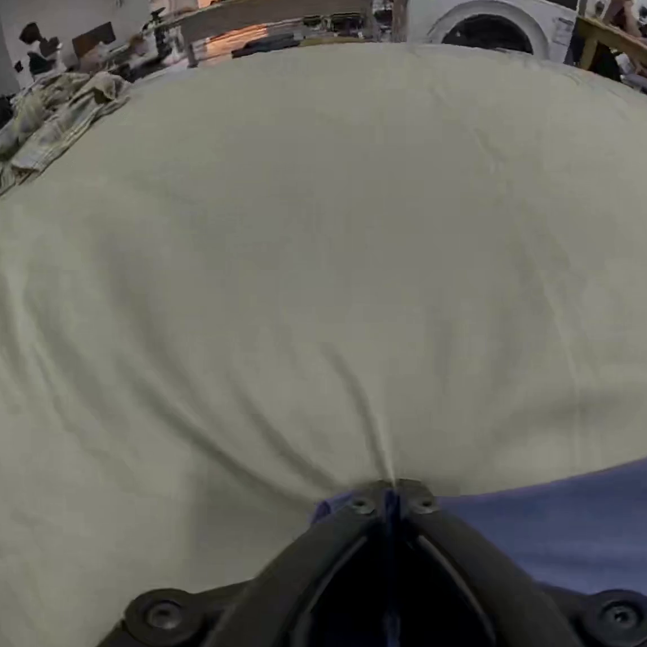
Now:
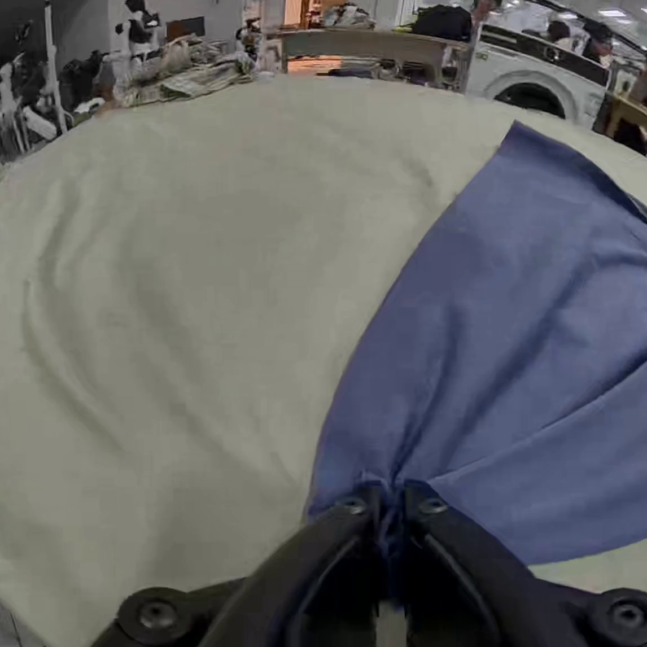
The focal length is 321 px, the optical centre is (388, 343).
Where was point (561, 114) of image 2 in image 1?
[528, 48]
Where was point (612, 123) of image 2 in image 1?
[586, 50]
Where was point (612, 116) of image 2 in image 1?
[586, 42]
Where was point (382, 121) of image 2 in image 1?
[258, 169]
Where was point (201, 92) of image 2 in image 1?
[53, 155]
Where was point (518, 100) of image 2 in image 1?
[473, 36]
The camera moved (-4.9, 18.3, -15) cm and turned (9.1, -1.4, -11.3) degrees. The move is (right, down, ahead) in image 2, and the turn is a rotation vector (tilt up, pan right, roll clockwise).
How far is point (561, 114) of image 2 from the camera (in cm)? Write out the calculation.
Same point in image 1: (528, 48)
Lens distortion: too large to triangulate
Depth ≈ 101.9 cm
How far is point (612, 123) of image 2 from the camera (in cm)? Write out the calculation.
Same point in image 1: (586, 50)
Lens distortion: too large to triangulate
Depth ≈ 98.8 cm
